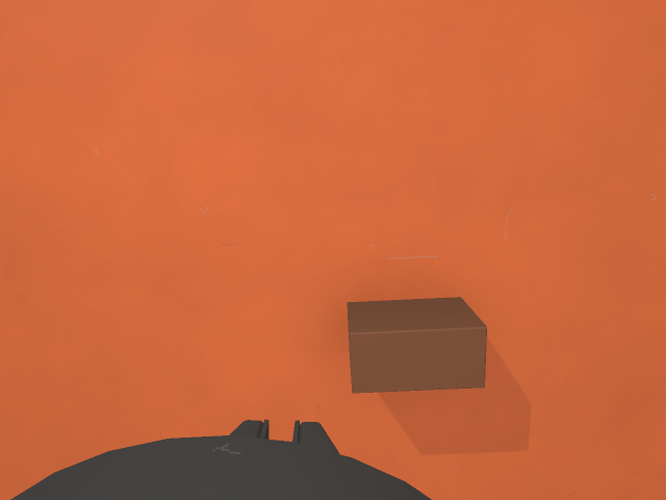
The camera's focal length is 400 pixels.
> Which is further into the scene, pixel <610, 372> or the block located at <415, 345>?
pixel <610, 372>
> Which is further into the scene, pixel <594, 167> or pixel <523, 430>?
pixel <523, 430>
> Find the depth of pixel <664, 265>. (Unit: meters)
0.193
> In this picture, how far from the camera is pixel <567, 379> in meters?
0.208
